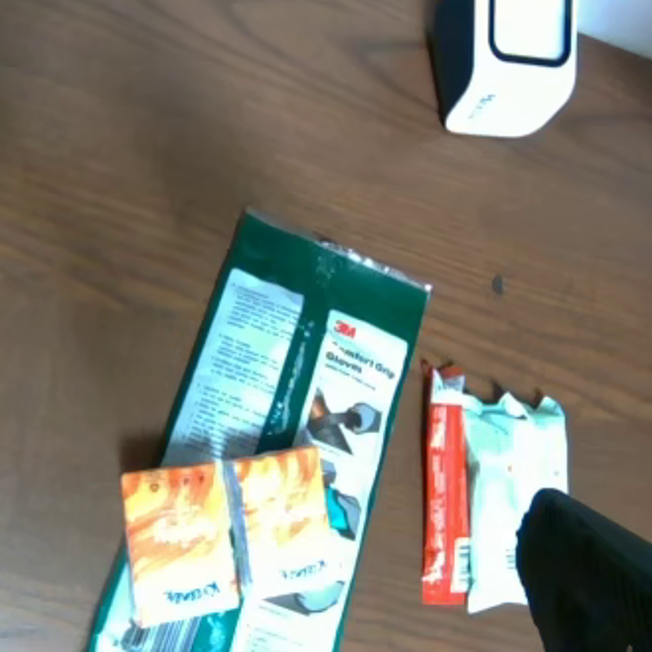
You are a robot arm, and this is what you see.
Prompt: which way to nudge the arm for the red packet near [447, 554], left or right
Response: Right

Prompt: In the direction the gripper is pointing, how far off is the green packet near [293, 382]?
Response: 0.267 m

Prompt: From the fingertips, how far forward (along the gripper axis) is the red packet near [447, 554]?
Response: 0.215 m

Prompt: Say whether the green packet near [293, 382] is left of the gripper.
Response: No

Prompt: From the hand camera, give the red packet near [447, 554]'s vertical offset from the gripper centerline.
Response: 0.245 m down

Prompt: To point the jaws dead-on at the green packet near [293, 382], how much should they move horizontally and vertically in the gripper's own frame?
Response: 0.037 m right / 0.152 m down

